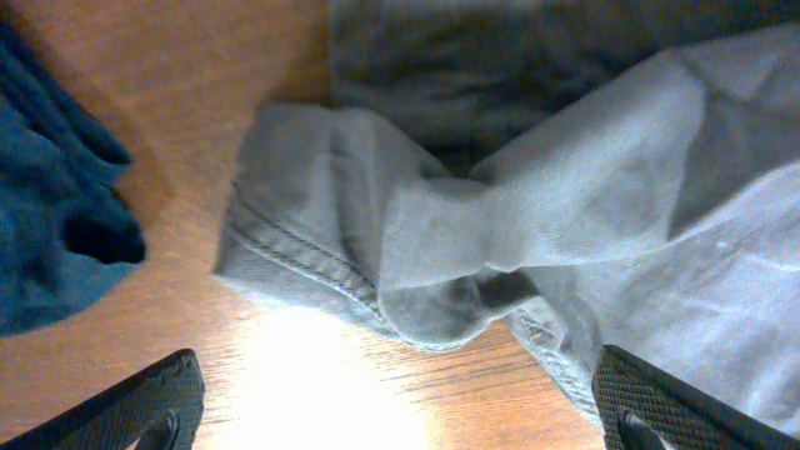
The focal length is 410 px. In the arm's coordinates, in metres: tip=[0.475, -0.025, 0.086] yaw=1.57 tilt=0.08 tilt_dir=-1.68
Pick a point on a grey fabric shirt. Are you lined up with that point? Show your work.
Grey fabric shirt: at (609, 236)
Where the gripper would land: (410, 264)
Error right in the picture ≈ 0.069 m
Error up in the picture ≈ 0.008 m
Picture right, in the arm's axes = (cos(yaw), sin(yaw)) = (cos(1.57), sin(1.57)) = (0.001, 1.000)
Picture up, in the arm's axes = (-sin(yaw), cos(yaw)) = (-1.000, 0.001)
Move = error right × picture right + error up × picture up = 0.069 × (0.001, 1.000) + 0.008 × (-1.000, 0.001) = (-0.008, 0.069) m
Target = tip + move = (0.475, -0.025) + (-0.008, 0.069) = (0.467, 0.044) m
Length of the move = √((-0.008)² + 0.069²) = 0.069 m
Lined up (within 0.02 m)? 0.069 ≥ 0.02, so no
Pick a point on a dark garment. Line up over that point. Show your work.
Dark garment: at (70, 235)
Where the gripper would land: (410, 264)
Error right in the picture ≈ -0.142 m
Error up in the picture ≈ -0.005 m (measured in the arm's xy plane; from this camera angle, the point appears above the landing spot)
Picture right, in the arm's axes = (cos(yaw), sin(yaw)) = (cos(1.57), sin(1.57)) = (0.001, 1.000)
Picture up, in the arm's axes = (-sin(yaw), cos(yaw)) = (-1.000, 0.001)
Move = error right × picture right + error up × picture up = -0.142 × (0.001, 1.000) + (-0.005) × (-1.000, 0.001) = (0.005, -0.142) m
Target = tip + move = (0.475, -0.025) + (0.005, -0.142) = (0.480, -0.167) m
Length of the move = √(0.005² + (-0.142)²) = 0.142 m
Lined up already (within 0.02 m)? 0.142 ≥ 0.02, so no
